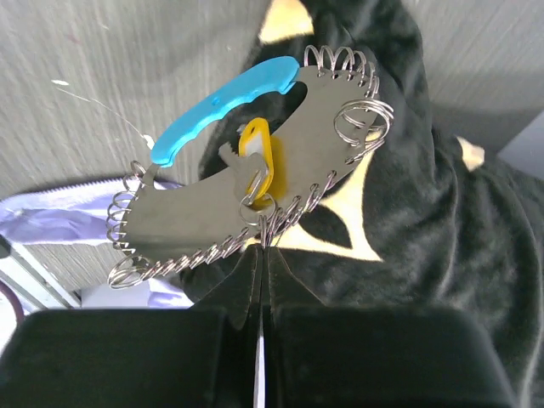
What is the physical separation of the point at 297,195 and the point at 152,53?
0.168m

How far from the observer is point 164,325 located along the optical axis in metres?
0.033

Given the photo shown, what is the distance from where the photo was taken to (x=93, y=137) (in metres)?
0.279

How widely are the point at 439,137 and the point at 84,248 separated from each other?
1.405ft

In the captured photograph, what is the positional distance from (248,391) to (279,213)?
8.3 cm

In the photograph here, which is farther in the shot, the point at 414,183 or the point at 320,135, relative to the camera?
the point at 414,183

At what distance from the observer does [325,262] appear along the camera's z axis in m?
0.287

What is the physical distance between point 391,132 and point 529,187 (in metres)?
0.198

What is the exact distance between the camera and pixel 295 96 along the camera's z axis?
28.9 cm

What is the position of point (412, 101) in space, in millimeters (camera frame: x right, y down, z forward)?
(133, -98, 305)

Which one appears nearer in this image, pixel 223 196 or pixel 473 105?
pixel 223 196

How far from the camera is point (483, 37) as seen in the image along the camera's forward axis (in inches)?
12.85

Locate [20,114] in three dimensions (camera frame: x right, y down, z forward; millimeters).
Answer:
(-182, -69, 243)

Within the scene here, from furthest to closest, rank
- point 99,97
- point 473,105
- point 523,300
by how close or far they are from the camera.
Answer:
point 473,105 → point 523,300 → point 99,97

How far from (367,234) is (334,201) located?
0.126 feet

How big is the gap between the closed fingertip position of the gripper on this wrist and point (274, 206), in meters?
0.019

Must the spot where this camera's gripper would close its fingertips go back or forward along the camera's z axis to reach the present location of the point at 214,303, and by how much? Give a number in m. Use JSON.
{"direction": "back", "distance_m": 0.069}

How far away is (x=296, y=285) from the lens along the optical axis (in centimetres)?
9.3

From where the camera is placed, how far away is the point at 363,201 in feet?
0.870

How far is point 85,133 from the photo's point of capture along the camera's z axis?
27.5 cm

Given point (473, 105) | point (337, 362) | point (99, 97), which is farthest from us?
point (473, 105)

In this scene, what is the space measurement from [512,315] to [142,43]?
381 millimetres

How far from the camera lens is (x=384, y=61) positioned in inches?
11.07

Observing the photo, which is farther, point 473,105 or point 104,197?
point 473,105

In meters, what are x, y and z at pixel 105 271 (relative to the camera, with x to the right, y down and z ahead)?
(-0.232, 0.092, 0.477)

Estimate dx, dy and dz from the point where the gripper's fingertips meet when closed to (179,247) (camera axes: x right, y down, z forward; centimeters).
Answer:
(-4.4, 0.3, 2.5)

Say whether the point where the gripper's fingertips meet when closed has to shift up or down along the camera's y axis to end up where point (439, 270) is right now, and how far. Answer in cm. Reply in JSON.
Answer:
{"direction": "down", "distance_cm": 3.6}
